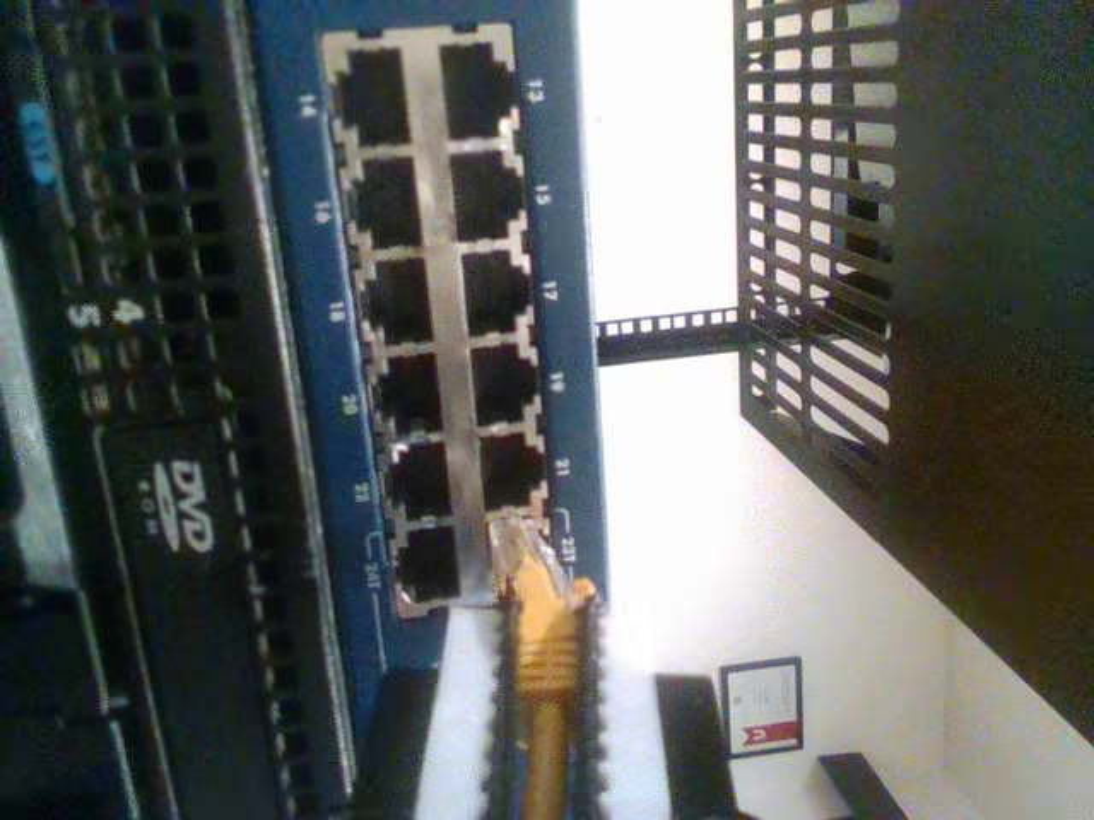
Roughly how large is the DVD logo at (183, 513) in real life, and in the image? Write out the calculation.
True size ≈ 1.3 cm
Edge pixels: (174, 461), (190, 548)
Size in the image = √((190 − 174)² + (548 − 461)²) = 88 px
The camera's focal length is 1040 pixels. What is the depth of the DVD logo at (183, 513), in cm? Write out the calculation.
Distance from the camera = focal length × true size ÷ size in the image = 1040 × 1.3 ÷ 88 = 15.4 cm
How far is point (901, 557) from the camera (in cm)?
40.7
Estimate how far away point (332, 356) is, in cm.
15.1
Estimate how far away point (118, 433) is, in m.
0.139
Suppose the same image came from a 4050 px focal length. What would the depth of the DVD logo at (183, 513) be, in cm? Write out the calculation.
Distance from the camera = focal length × true size ÷ size in the image = 4050 × 1.3 ÷ 88 = 59.8 cm
